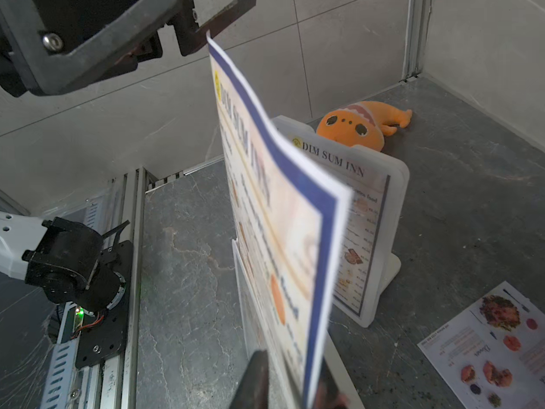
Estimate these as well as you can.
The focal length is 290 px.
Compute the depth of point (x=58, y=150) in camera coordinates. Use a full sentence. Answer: In camera coordinates, point (x=58, y=150) has a depth of 653 millimeters.
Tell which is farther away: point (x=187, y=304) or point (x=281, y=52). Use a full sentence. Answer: Measured from the camera, the farther of point (x=187, y=304) and point (x=281, y=52) is point (x=281, y=52).
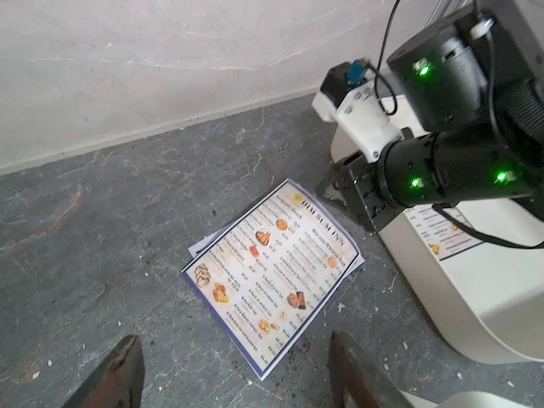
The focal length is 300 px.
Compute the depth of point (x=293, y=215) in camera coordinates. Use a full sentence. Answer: In camera coordinates, point (x=293, y=215) has a depth of 448 millimeters.
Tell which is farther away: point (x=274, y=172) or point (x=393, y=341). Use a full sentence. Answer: Measured from the camera, the farther of point (x=274, y=172) and point (x=393, y=341) is point (x=274, y=172).
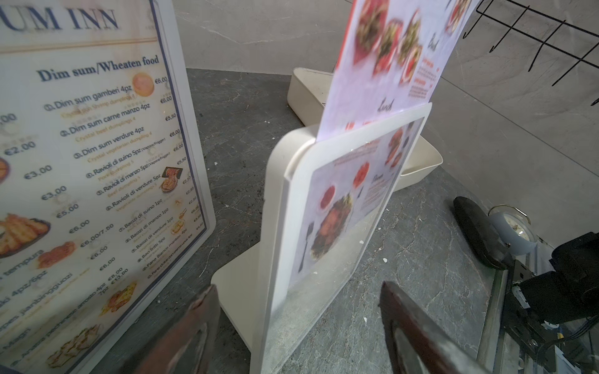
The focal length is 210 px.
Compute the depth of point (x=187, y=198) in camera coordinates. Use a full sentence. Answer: In camera coordinates, point (x=187, y=198) has a depth of 199 millimeters.
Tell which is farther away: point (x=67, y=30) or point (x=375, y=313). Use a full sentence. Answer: Measured from the camera, the farther of point (x=67, y=30) and point (x=375, y=313) is point (x=375, y=313).
